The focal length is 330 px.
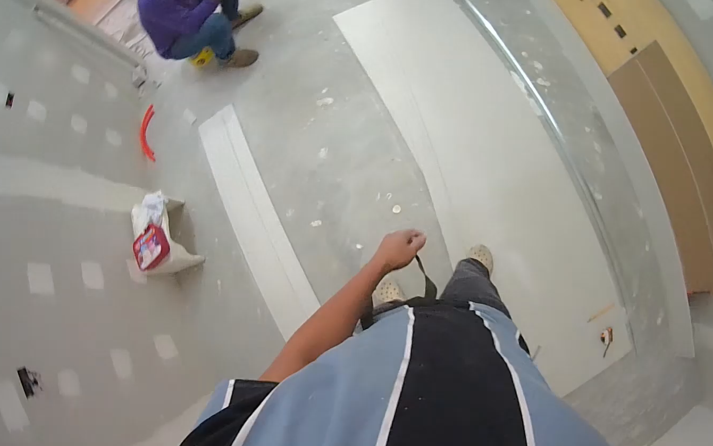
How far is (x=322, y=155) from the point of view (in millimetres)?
1473

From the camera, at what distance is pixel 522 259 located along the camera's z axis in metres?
1.292

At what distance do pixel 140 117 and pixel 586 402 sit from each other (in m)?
2.731

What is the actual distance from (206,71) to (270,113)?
1.823ft

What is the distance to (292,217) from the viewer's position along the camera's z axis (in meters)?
1.461

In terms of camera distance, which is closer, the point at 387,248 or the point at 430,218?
the point at 387,248

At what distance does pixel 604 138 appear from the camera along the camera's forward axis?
48.85 inches

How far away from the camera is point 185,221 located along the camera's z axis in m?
1.536

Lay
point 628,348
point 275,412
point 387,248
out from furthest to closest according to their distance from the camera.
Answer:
point 628,348
point 387,248
point 275,412

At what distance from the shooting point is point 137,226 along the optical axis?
1245 mm

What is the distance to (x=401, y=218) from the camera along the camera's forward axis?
55.48 inches

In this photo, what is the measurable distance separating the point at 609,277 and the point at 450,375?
146.1cm

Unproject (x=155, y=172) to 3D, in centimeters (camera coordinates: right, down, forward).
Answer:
(-110.7, -30.5, 153.9)

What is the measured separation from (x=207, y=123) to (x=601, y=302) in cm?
218.2

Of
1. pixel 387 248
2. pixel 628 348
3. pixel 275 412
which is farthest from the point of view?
pixel 628 348

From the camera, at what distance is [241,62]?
1.562 meters

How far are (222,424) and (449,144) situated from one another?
1.398 m

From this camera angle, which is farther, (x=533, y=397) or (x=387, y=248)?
(x=387, y=248)

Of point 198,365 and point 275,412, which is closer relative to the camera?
point 275,412

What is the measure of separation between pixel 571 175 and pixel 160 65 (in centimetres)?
239.6

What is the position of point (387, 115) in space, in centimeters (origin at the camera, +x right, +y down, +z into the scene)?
(13.6, -49.5, 145.0)

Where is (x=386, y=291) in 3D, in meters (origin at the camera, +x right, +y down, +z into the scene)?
(0.126, 0.284, 1.342)

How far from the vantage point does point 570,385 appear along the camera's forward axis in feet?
3.696
